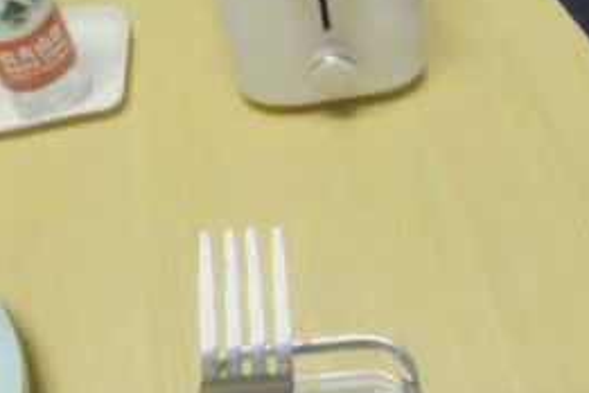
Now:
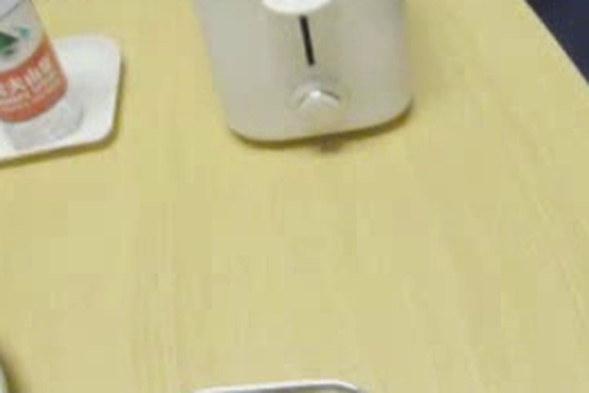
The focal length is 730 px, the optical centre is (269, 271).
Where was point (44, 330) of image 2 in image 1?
[60, 299]
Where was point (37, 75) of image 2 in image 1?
[47, 44]
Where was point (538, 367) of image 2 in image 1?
[561, 330]
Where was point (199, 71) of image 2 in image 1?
[211, 38]
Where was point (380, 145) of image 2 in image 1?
[394, 111]
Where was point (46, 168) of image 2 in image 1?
[56, 137]
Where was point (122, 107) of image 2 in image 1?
[133, 75]
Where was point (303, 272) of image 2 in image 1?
[322, 237]
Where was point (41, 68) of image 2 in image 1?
[51, 37]
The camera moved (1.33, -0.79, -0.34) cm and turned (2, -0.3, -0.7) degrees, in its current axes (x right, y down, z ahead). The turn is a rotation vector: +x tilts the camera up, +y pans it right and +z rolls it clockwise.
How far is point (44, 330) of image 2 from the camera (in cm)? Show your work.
Same point in image 1: (60, 299)
Lens distortion: too large to triangulate
Depth ~ 41.3 cm
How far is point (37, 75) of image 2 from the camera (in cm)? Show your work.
Same point in image 1: (47, 44)
Lens distortion: too large to triangulate
Depth ~ 46.8 cm
